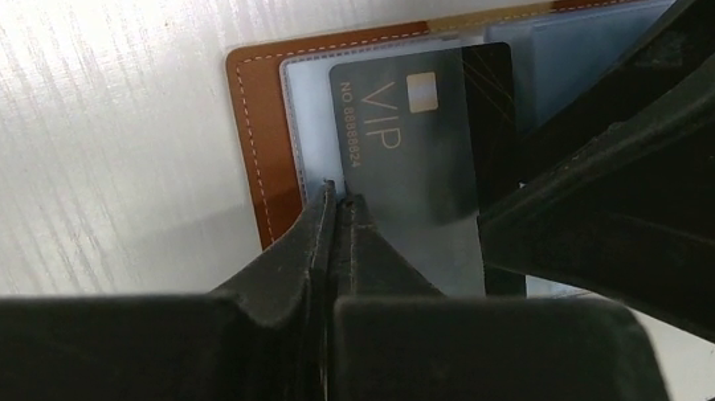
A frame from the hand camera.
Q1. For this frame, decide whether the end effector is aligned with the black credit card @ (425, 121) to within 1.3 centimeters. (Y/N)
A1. N

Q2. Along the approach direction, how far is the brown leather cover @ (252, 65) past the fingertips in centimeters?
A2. Around 2.7 centimeters

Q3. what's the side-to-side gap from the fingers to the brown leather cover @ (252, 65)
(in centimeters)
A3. Left 2.6 centimeters

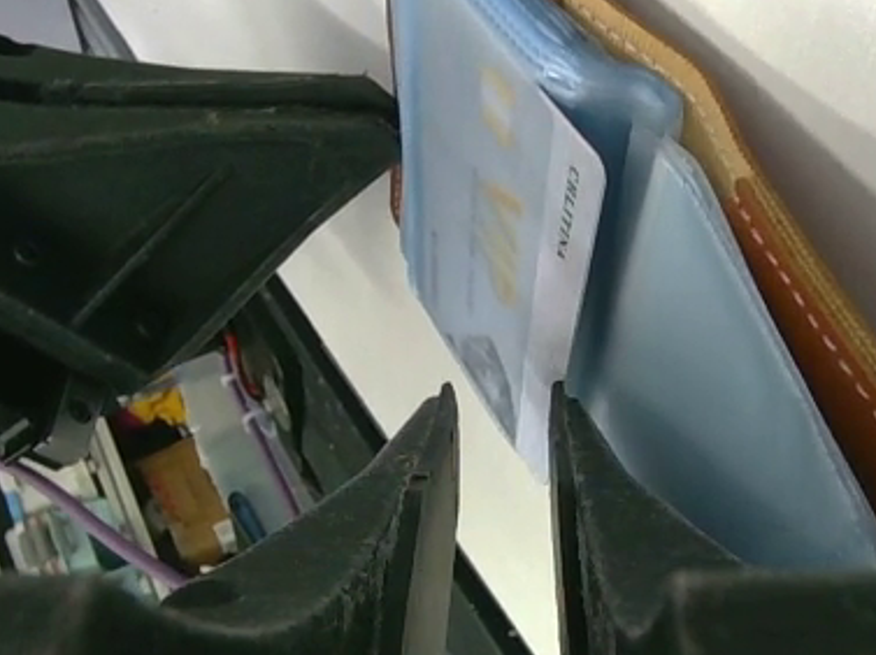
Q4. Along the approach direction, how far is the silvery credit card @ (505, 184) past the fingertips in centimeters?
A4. Around 2.6 centimeters

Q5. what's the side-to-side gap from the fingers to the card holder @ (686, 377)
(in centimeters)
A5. Right 2.5 centimeters

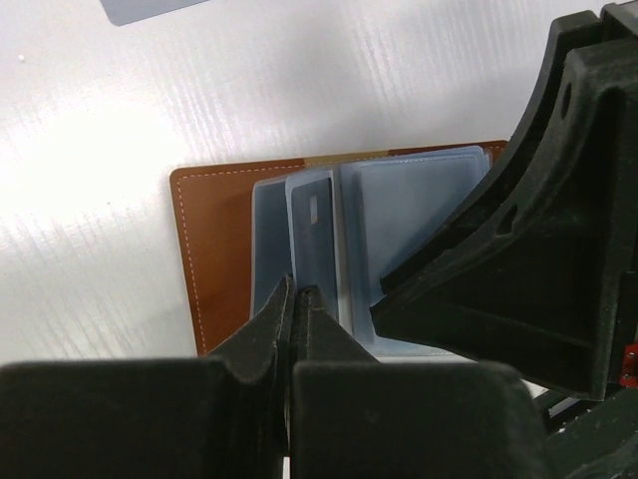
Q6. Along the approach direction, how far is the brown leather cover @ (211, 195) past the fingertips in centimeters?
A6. Around 4.5 centimeters

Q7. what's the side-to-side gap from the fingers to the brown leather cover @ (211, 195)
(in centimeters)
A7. Left 4.2 centimeters

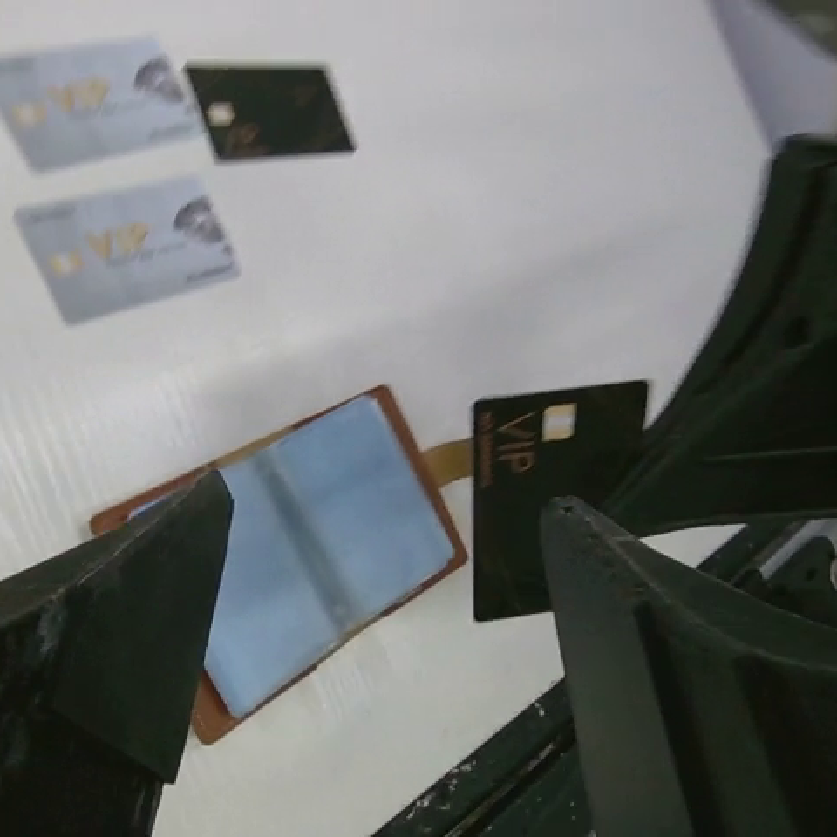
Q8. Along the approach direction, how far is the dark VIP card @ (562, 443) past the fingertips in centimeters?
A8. Around 4.6 centimeters

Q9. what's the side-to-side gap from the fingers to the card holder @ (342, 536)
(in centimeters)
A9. Left 2.8 centimeters

